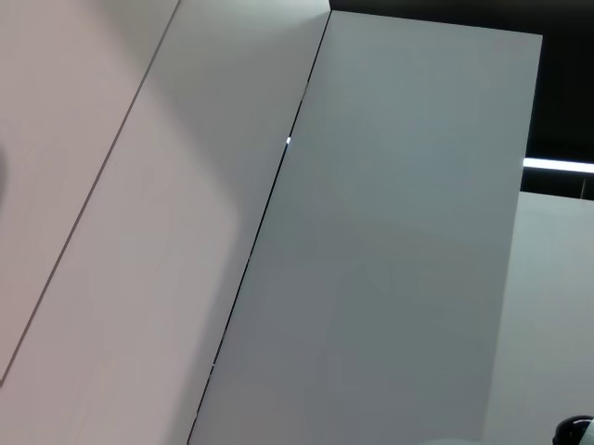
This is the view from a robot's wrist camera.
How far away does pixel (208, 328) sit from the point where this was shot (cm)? 83.4 cm
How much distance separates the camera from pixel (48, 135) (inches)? 19.2 in
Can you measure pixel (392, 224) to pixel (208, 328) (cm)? 33.2 cm
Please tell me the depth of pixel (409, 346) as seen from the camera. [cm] 82.4 cm
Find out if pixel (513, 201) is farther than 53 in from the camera no
